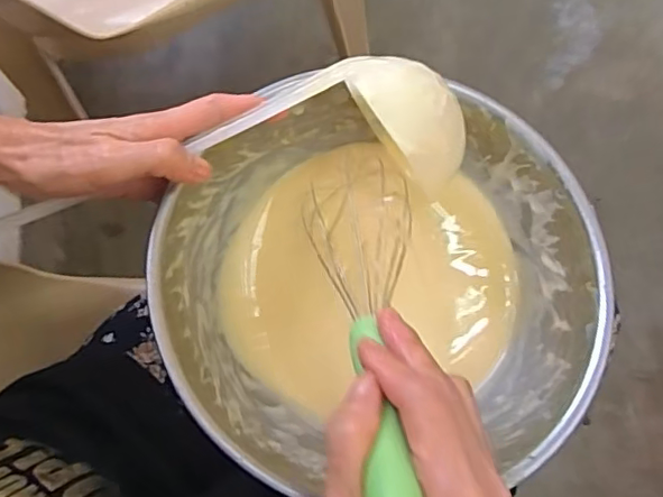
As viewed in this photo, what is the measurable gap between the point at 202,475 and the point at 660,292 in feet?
2.652

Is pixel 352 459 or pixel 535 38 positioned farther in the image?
pixel 535 38

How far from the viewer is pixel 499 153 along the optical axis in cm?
40.0

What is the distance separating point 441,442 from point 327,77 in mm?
199

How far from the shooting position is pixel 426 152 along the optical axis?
319 millimetres

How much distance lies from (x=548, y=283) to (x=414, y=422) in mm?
198

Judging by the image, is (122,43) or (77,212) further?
(77,212)

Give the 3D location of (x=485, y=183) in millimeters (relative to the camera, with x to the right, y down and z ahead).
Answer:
(103, -44, 422)

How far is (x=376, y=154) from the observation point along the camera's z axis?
0.423 metres

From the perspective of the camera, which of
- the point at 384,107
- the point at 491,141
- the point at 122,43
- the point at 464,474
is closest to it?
the point at 464,474

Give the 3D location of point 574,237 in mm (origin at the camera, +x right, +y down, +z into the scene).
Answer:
(146, -7, 380)

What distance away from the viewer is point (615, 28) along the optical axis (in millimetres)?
1009

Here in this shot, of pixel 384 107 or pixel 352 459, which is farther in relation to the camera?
pixel 384 107

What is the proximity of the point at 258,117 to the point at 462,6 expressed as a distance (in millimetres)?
813

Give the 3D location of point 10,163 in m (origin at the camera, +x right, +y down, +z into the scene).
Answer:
(-0.165, -0.044, 0.319)

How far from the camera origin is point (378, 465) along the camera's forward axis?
0.768 ft

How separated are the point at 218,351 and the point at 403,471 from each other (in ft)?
0.572

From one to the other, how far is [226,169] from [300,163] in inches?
2.30

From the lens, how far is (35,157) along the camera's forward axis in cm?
31.8

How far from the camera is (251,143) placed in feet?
1.287

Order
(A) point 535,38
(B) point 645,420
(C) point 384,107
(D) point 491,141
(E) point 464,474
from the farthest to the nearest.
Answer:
(A) point 535,38 > (B) point 645,420 > (D) point 491,141 > (C) point 384,107 > (E) point 464,474

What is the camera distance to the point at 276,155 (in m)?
0.412

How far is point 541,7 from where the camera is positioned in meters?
1.016
